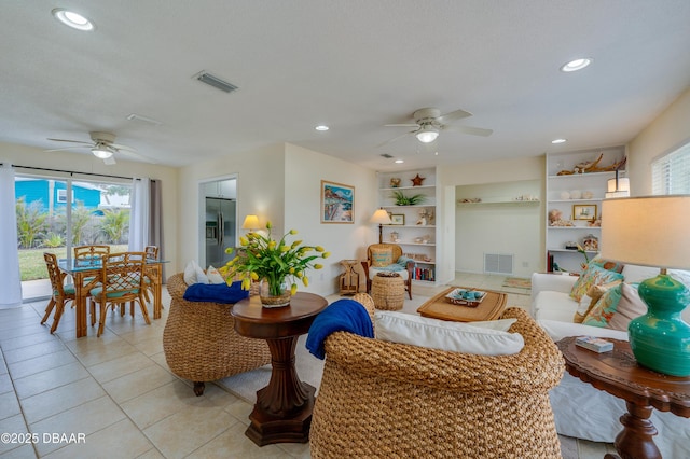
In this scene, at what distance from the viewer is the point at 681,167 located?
2.76 meters

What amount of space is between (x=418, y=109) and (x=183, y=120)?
2628 mm

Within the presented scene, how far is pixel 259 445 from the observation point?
165 cm

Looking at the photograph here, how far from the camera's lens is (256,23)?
5.61 feet

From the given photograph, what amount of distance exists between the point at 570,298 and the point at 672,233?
2317 mm

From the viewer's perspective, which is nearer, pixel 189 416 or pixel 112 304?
pixel 189 416

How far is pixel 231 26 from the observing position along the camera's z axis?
1737mm

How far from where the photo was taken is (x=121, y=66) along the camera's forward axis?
7.16 feet

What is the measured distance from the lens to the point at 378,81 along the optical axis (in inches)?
93.5

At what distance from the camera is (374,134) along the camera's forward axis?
376cm

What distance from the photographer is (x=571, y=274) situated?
4223 mm

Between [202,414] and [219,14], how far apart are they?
97.6 inches

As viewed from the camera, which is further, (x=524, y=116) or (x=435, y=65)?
(x=524, y=116)

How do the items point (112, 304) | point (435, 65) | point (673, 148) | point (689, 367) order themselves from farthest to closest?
point (112, 304), point (673, 148), point (435, 65), point (689, 367)

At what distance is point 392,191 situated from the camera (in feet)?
21.1

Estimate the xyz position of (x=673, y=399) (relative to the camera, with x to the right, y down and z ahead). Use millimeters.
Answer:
(1239, 641, 1091)

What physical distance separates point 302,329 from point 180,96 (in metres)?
2.45

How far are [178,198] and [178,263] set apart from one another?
1381 mm

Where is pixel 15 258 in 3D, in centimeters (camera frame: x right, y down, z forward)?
(-497, 43, 436)

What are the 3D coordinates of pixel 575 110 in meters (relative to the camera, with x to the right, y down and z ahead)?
(2.35, -1.22, 2.95)

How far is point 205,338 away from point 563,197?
212 inches

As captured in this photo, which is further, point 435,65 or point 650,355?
point 435,65

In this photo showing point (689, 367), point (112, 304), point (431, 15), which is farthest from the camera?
point (112, 304)
